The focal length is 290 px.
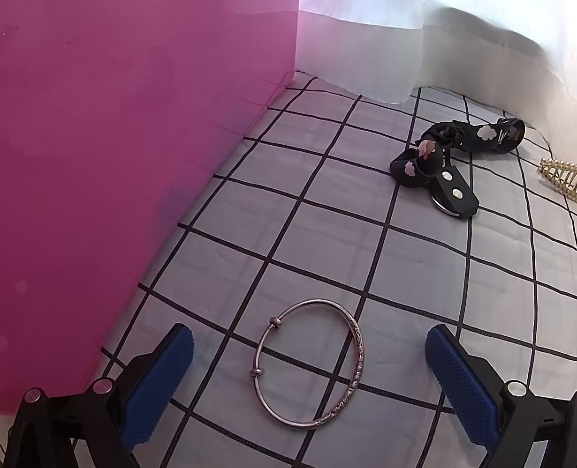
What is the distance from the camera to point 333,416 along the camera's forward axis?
93 millimetres

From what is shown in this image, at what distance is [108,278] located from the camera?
0.347 feet

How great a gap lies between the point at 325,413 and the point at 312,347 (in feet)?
0.09

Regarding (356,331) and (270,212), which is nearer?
(356,331)

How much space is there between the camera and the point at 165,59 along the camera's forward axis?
8.9 cm

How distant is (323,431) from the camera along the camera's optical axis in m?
0.09

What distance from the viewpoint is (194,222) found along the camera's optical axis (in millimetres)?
151

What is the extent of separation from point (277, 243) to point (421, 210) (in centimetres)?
8.1

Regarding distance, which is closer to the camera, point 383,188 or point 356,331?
point 356,331

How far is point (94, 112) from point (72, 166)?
1.8 cm

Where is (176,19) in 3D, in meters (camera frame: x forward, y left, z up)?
(0.081, 0.044, 0.082)

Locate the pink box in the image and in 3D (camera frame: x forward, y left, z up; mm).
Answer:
(97, 143), at (78, 65, 31)

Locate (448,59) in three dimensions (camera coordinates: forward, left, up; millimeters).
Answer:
(212, -153, 175)

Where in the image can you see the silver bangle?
(308, 363)

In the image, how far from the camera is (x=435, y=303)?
0.12 meters

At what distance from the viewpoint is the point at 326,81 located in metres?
0.24

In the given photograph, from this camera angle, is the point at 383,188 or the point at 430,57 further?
the point at 430,57

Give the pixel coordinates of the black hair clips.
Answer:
(449, 162)

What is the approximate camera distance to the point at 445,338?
0.297 ft

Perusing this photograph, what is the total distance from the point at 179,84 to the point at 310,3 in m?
0.16
